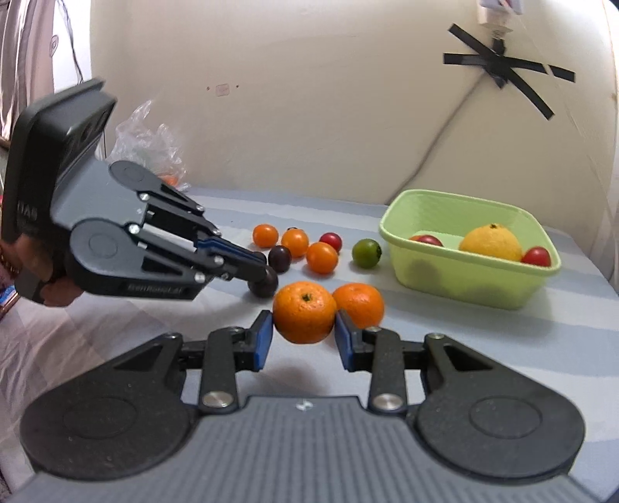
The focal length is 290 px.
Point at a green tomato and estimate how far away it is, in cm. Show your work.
Pixel: (366, 253)
Edges: (351, 254), (382, 254)
Size in the image = 382 - 351 = 31 px
Actual size: about 3.1 cm
Distance = focal length * actual size / size in the image = 290 * 3.1 / 31 = 29.0 cm
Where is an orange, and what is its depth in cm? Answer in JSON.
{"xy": [304, 317], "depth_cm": 13.6}
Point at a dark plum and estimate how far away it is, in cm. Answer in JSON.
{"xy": [265, 284], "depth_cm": 24.5}
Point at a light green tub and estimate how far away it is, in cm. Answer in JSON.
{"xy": [464, 282], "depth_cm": 21.4}
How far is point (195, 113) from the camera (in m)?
0.572
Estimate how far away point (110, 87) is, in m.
0.644
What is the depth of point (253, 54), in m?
0.457
